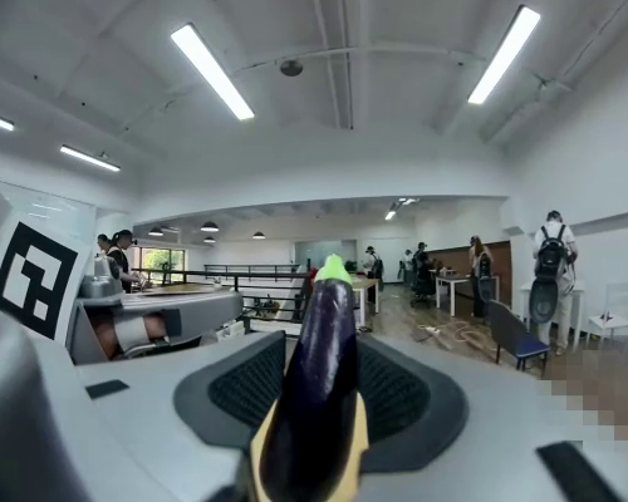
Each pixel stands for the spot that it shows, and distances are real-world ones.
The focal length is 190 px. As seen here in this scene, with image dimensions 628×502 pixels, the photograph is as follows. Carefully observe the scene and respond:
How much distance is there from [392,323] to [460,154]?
3282 mm

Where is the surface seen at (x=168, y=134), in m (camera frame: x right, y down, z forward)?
(-3.074, -2.379, 3.040)

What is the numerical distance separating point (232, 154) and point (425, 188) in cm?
357.5

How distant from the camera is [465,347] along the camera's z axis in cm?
197.8

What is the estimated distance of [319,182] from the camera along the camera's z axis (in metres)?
2.97

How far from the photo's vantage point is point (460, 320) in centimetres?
290.4

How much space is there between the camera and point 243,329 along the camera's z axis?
8.683 ft

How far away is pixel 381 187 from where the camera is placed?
2752 mm

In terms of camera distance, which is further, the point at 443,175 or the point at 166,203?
the point at 166,203

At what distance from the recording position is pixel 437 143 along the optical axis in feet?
8.45

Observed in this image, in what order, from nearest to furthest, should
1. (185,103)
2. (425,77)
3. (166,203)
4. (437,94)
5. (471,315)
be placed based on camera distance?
(425,77)
(437,94)
(185,103)
(471,315)
(166,203)

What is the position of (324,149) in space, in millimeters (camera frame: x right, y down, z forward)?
(171, -1731, 2984)

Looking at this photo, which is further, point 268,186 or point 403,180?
point 268,186

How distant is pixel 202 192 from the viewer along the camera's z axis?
345.5 centimetres

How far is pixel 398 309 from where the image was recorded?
4.24 meters

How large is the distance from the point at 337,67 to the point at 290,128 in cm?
153.6

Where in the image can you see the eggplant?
[314,395]

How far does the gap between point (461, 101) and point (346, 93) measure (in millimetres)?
1694
